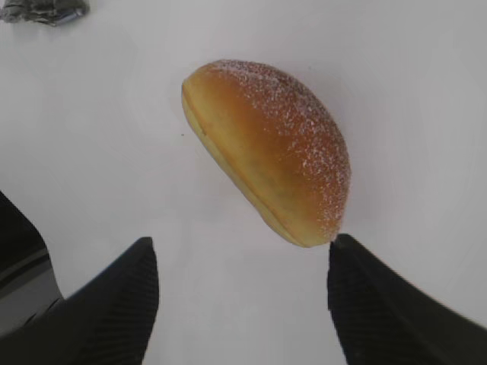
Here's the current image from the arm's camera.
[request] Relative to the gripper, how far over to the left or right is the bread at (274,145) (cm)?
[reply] 1.6 centimeters right
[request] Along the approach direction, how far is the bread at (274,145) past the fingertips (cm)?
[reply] about 6.1 centimeters
